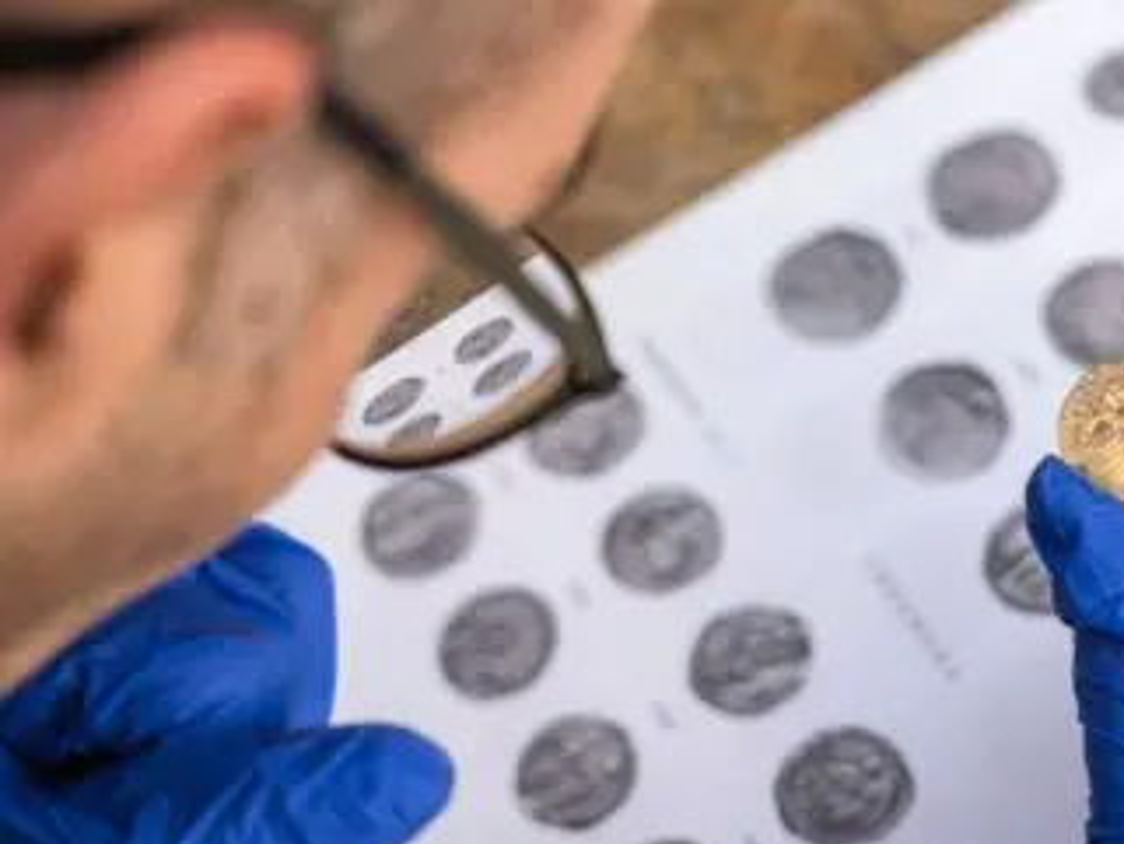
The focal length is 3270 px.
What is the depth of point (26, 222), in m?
0.410
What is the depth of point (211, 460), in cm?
45.5
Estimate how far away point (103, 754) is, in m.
0.659
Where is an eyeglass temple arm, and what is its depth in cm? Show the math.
Position in the image: (470, 236)
Edge pixels: (323, 96), (614, 372)
Size in the image = sqrt((614 - 323)^2 + (372 - 96)^2) = 401 px
Physical size ≈ 5.5 cm
Depth = focal length * physical size / size in the image = 3270 * 5.5 / 401 = 44.9 cm
